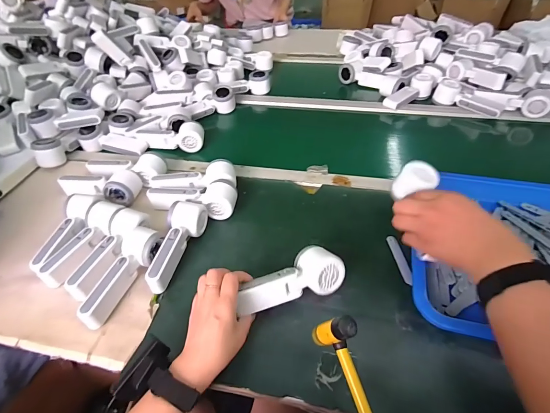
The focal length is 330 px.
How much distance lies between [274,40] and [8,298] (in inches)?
53.67

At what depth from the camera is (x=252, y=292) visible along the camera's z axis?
1.426ft

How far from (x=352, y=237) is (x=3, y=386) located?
28.40 inches

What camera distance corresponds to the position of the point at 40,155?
0.71m

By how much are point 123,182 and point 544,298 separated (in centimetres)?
65.0

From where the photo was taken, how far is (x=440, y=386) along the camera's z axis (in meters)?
0.40

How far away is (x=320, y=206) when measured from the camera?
0.63 meters

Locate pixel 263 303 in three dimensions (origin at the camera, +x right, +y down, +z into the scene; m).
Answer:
(-0.017, 0.132, 0.441)

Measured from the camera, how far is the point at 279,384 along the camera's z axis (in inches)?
15.60

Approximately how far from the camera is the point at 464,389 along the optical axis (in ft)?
1.29

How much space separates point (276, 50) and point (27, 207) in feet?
3.85

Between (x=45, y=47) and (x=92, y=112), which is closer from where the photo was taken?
(x=92, y=112)

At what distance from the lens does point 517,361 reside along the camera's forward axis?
0.34m

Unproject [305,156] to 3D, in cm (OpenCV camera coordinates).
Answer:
(9.4, -15.8, 105.2)

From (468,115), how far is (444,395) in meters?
0.76

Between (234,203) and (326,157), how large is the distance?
53.1 cm

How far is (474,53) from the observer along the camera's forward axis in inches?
38.29

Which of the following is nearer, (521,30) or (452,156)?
(452,156)

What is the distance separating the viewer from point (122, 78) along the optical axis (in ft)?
3.04

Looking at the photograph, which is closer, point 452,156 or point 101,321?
point 101,321

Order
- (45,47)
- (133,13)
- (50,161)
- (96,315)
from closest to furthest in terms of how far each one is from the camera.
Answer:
1. (96,315)
2. (50,161)
3. (45,47)
4. (133,13)

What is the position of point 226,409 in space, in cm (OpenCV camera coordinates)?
(-8.9, 36.6, 57.3)

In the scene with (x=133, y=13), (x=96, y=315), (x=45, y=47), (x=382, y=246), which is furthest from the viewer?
(x=133, y=13)
